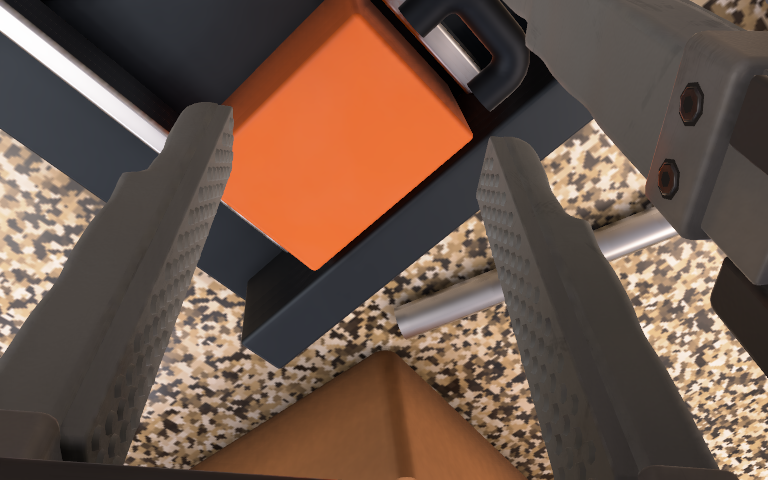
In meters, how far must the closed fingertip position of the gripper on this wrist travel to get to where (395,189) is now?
0.078

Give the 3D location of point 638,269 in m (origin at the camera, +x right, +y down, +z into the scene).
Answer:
(0.139, 0.016, 0.371)

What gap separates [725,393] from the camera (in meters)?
0.435

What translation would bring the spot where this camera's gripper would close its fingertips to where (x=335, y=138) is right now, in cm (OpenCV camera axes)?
(-1.0, -1.3, 6.4)

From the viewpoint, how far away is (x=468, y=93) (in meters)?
0.258

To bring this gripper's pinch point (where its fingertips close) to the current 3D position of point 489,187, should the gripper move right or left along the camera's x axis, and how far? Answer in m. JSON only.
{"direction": "right", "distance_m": 0.031}

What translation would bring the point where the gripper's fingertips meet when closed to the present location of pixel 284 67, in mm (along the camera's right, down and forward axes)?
(-28, -37, 65)

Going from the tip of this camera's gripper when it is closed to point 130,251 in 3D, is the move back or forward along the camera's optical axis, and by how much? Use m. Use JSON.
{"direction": "back", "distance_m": 0.062}

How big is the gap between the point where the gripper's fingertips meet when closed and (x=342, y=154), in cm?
6.9

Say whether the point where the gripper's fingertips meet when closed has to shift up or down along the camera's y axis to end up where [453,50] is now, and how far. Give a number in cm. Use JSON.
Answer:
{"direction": "up", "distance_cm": 4.7}

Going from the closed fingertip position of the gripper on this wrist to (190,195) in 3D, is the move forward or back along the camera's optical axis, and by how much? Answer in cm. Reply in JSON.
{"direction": "back", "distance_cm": 4.4}

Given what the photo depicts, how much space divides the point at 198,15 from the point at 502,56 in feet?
0.381

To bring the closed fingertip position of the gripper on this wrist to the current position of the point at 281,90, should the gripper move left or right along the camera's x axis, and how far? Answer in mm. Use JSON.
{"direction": "left", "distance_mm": 27}

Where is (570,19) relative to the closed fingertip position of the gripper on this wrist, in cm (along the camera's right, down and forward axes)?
(3.7, -1.5, -5.3)

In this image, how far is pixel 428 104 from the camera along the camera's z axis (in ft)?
0.747

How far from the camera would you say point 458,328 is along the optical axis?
381mm

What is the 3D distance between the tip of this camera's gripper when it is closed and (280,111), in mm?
67

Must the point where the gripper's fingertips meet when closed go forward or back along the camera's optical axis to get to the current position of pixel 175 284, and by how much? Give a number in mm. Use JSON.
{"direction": "back", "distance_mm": 53}

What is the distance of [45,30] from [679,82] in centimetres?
22.1

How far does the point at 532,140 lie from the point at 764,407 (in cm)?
31.6
